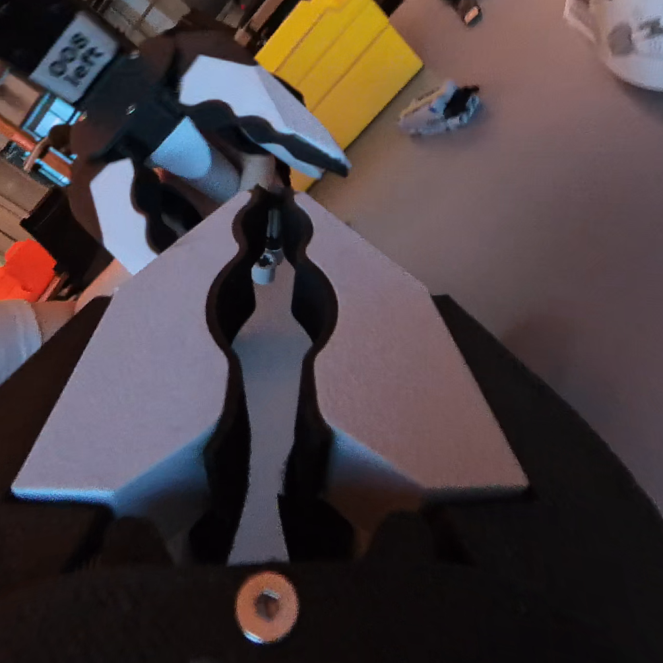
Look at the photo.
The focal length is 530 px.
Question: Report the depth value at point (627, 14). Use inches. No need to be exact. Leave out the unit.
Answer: 8

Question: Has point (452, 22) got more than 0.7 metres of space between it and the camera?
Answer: Nope

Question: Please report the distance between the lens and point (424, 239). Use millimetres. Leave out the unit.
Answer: 309

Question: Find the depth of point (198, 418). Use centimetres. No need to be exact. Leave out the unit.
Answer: 7

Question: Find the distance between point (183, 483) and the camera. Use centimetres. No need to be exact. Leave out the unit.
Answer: 7

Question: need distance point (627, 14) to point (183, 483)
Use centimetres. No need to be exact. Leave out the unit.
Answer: 25

